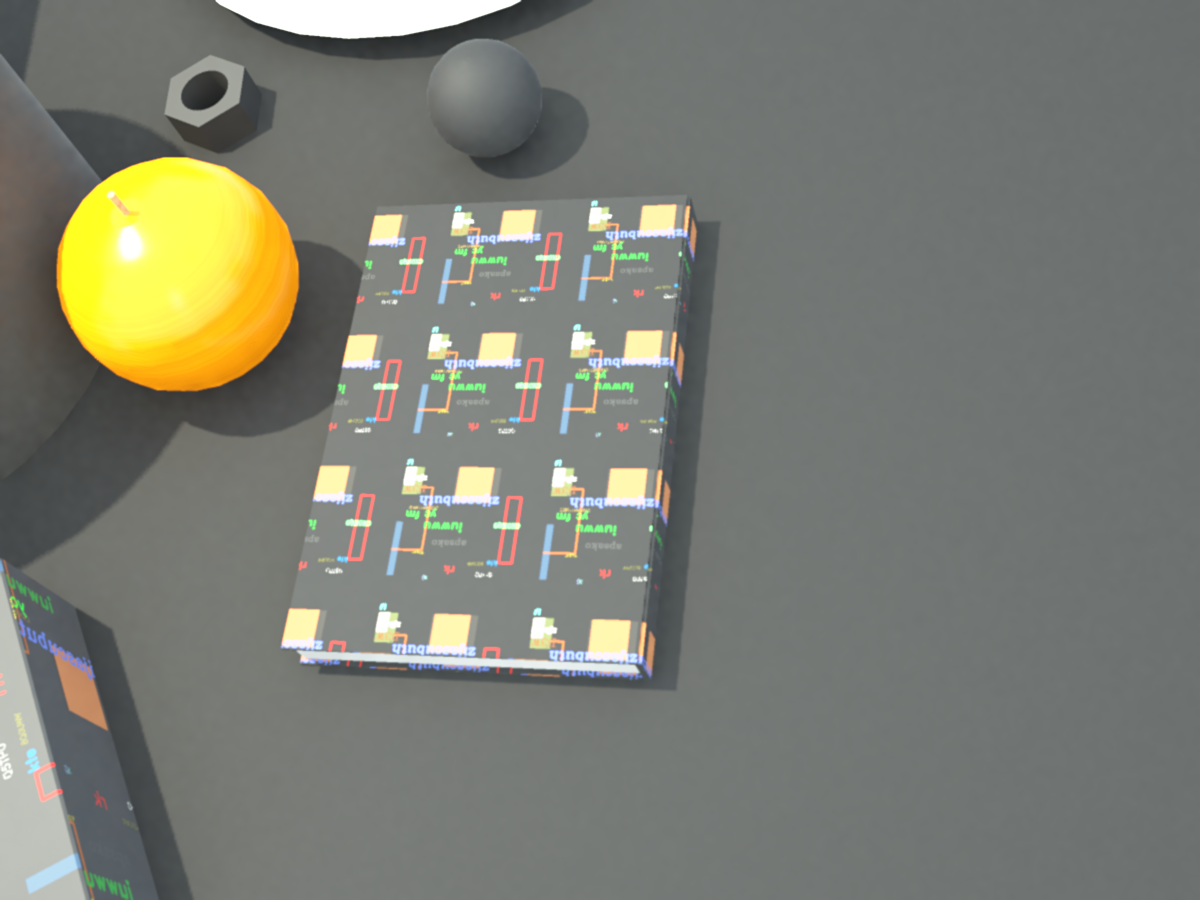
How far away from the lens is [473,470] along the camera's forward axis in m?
0.47

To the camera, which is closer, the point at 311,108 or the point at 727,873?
the point at 727,873

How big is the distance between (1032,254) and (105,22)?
1.347ft

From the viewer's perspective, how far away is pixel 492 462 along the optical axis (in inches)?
18.57

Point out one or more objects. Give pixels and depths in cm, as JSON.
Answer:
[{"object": "nut", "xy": [207, 91], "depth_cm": 59.1}]

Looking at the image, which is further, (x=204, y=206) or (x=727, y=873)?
(x=204, y=206)

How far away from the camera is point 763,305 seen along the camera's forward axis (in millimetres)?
495

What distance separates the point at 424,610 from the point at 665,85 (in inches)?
8.89

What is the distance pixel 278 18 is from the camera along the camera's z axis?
0.59 meters

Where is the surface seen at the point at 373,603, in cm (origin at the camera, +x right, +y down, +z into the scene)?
(-7.2, 4.9, 45.8)

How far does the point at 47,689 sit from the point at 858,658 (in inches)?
9.79

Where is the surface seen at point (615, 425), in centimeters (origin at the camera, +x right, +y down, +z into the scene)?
(0.5, -0.8, 46.8)

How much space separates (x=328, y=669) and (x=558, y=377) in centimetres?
12.2

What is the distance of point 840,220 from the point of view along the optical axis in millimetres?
504

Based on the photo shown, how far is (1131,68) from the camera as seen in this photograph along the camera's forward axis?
505 millimetres

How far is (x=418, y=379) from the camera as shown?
493mm

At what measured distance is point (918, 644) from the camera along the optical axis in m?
0.43

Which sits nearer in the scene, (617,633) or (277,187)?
(617,633)
